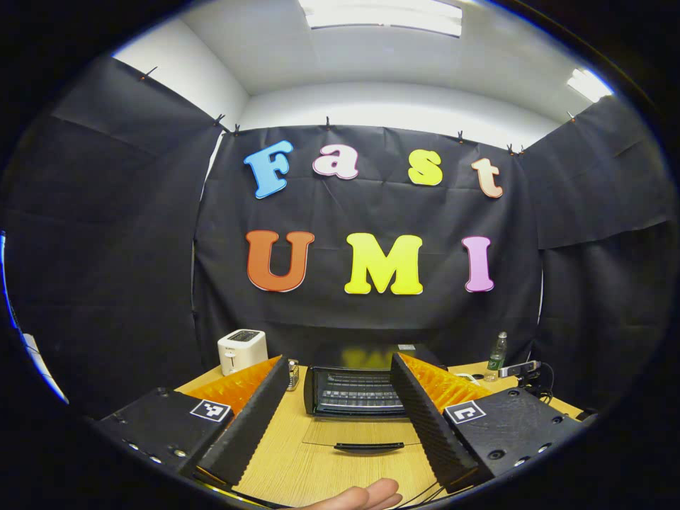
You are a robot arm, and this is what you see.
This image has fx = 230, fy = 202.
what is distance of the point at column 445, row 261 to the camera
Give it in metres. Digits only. 0.930
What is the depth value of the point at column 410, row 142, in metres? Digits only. 1.072
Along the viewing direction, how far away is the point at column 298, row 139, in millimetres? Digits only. 1106
